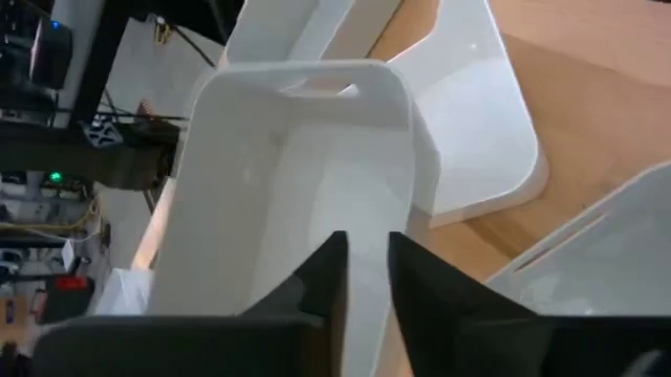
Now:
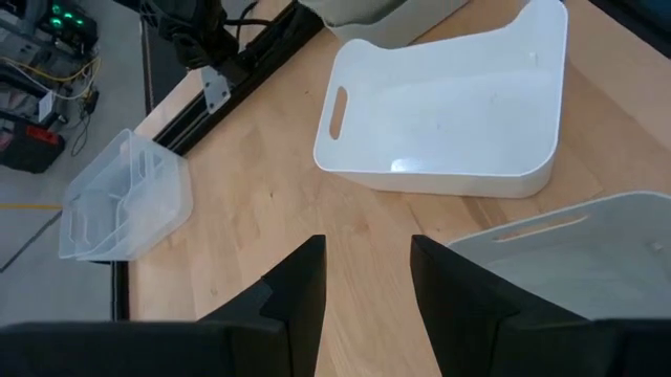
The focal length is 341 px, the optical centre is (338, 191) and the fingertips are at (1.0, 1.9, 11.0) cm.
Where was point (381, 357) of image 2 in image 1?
out of view
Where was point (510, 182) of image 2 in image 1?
[505, 197]
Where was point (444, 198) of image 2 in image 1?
[447, 230]
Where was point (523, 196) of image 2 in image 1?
[530, 198]
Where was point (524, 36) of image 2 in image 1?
[457, 31]
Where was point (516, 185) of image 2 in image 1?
[517, 194]
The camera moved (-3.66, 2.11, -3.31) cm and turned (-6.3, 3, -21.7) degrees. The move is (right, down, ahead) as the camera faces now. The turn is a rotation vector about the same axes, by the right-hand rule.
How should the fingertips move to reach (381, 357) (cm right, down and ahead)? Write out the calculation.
In image 1: out of view, so can't triangulate
Depth ≈ 30.7 cm
Right of the camera ≈ 3.9 cm
Down from the camera ≈ 15.1 cm
From the fingertips = (right, down, depth) - fingertips = (3.9, 15.1, 30.7) - (1.0, 1.9, 11.0) = (2.9, 13.2, 19.7) cm
Is that point where the fingertips would close? no
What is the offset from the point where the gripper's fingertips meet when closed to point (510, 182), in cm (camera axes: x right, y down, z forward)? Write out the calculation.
In image 1: (505, 197)
Lens distortion: small
Without the rotation = (505, 197) rotated by (6.3, -3, 21.7) degrees = (476, 217)
Shift in y = 217 - 182 = 35 px
Pixels from centre = 217 - 191 = 26 px
Depth = (focal length × move down - pixels from centre × move ahead) / shift = (341 × 2.11 - 26 × (-3.31)) / 35 = (719.51 - (-86.06)) / 35 = 805.57 / 35 = 23.0 cm
Right of the camera = (x - centre x) × depth / focal length = (510 - 338) × 23.0 / 341 = 11.6 cm
Down from the camera = (y - centre y) × depth / focal length = (182 - 191) × 23.0 / 341 = -0.6 cm
From the fingertips = (right, down, depth) - fingertips = (11.6, -0.6, 23.0) - (1.0, 1.9, 11.0) = (10.6, -2.5, 12.0) cm
Is that point where the fingertips would close? no
